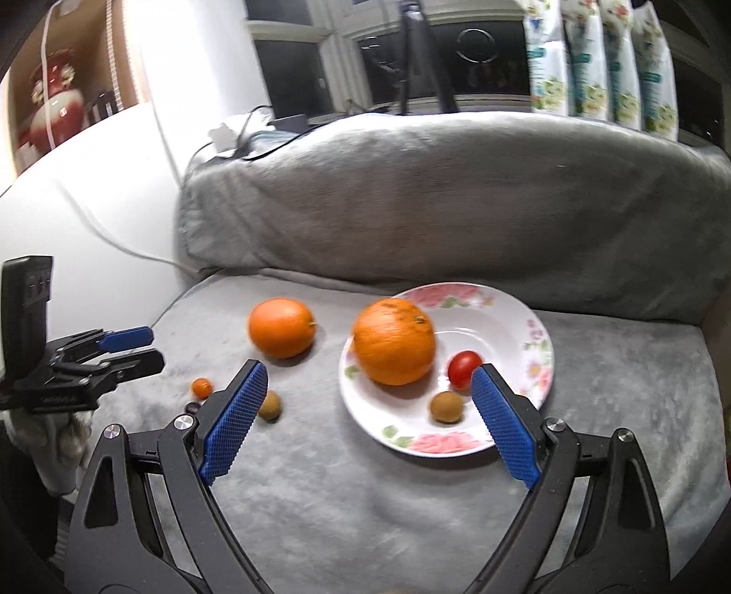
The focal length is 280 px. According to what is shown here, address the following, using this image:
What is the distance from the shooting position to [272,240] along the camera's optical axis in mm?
385

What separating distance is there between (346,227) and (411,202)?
0.083 metres

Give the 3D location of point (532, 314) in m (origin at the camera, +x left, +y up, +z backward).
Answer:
(-0.147, -0.023, -0.220)

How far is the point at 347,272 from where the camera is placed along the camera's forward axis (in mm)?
356

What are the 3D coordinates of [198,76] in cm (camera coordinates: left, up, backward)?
(35.4, 44.3, -38.2)

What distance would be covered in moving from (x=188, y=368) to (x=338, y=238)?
26.1cm

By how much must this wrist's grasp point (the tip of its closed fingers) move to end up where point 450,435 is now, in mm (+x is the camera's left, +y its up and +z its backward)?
(-57, -66, -43)

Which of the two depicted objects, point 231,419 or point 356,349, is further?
point 356,349

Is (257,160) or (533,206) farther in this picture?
(257,160)

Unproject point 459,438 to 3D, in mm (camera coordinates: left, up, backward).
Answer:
(-63, -102, -164)

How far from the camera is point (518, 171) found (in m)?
0.194

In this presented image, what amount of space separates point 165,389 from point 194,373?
5.3cm

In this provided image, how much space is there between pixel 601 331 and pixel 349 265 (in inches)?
11.84

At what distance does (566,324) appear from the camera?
9.24 inches

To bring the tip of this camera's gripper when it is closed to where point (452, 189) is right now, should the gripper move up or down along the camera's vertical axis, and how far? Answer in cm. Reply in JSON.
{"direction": "up", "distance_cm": 12.2}

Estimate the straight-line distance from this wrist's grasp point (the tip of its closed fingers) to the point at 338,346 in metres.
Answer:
0.166

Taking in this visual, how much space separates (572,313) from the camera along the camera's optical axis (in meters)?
0.244

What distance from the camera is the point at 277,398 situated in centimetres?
23.5

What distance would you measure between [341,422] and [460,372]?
0.353 feet

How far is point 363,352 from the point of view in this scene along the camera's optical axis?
210 millimetres

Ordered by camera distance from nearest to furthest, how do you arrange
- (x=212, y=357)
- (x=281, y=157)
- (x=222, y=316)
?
(x=281, y=157), (x=212, y=357), (x=222, y=316)

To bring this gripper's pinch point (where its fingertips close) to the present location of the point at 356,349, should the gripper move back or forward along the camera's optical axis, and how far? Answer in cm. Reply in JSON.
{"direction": "forward", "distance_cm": 8.7}

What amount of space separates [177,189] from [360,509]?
57.4cm

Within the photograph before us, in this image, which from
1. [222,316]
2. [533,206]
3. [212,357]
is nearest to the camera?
[533,206]

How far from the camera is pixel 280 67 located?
657mm

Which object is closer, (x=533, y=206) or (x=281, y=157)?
(x=533, y=206)

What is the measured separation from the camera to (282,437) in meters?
0.215
